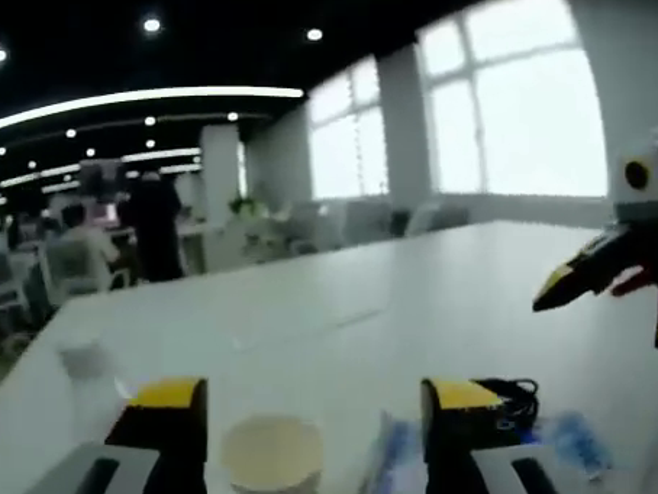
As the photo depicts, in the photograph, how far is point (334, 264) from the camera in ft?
3.367

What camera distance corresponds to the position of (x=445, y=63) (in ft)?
8.116

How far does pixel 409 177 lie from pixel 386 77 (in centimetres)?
123.6

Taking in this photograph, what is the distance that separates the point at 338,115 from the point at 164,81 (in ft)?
8.319

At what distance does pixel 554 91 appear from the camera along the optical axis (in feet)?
5.461

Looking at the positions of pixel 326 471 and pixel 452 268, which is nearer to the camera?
pixel 326 471

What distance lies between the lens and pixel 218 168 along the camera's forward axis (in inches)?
214.39

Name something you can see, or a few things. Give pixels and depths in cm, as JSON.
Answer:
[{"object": "white table", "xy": [416, 303], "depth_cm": 60.7}, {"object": "paper cup", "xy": [273, 462], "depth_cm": 15.1}]

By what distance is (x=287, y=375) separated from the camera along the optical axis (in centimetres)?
38.2

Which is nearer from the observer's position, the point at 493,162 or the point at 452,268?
the point at 452,268

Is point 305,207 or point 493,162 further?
point 305,207

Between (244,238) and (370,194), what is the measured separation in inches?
62.99

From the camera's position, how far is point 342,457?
0.234 meters

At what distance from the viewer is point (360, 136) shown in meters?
3.725

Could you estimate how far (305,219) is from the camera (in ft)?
10.130

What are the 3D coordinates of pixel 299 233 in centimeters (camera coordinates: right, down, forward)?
(-30.2, -13.4, 312.5)

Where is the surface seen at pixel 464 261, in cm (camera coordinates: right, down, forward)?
(42.8, 4.4, 90.5)

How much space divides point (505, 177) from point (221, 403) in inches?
103.82
